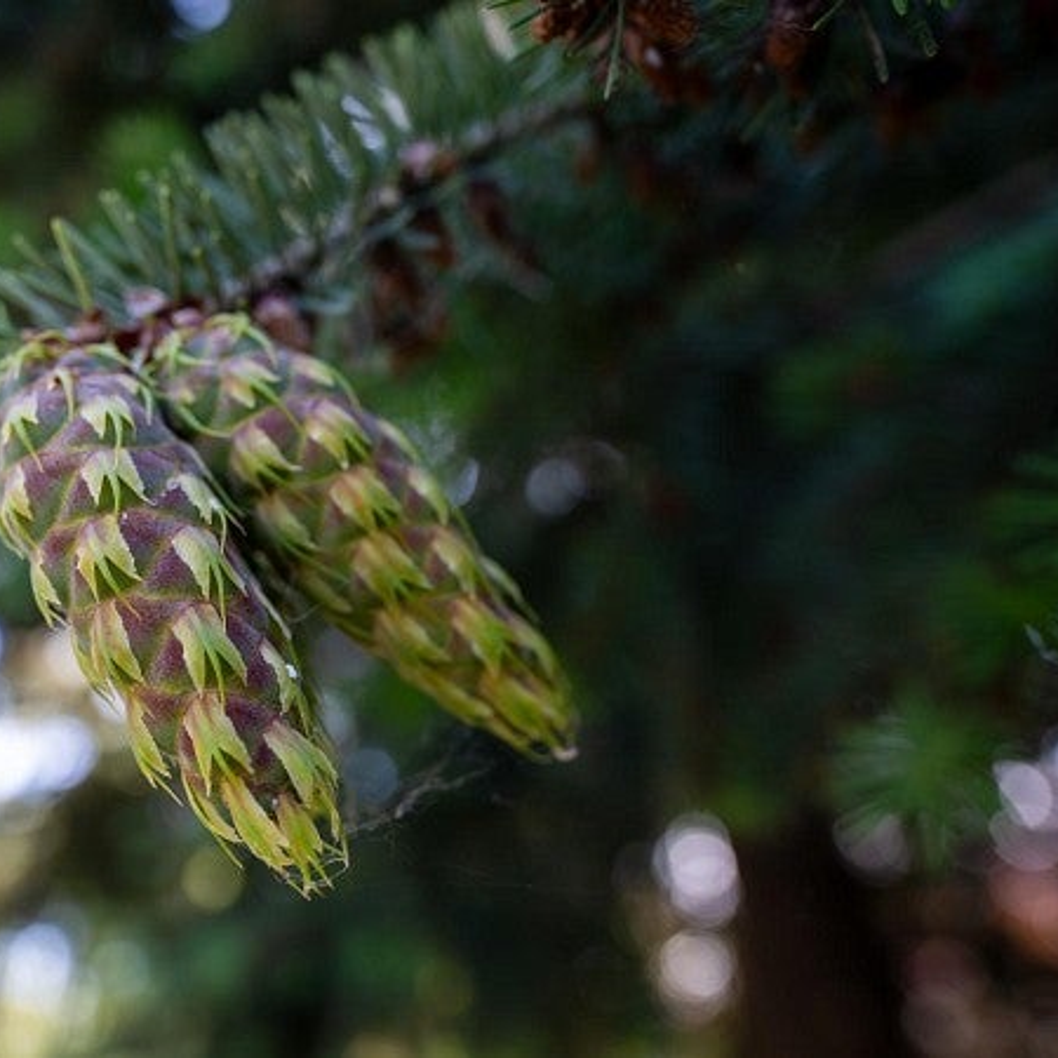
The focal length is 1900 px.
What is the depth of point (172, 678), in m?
0.20
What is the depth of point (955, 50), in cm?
27.1
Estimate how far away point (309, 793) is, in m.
0.20
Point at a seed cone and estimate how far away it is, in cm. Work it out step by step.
Position in the image: (163, 600)
Edges: (22, 351), (323, 887)
Span in pixels = sqrt((323 - 22)**2 + (887 - 351)**2) = 615 px
Actual span ~ 6.7 cm
Depth = focal length * actual span / span in pixels = 1900 * 6.7 / 615 = 20.7 cm
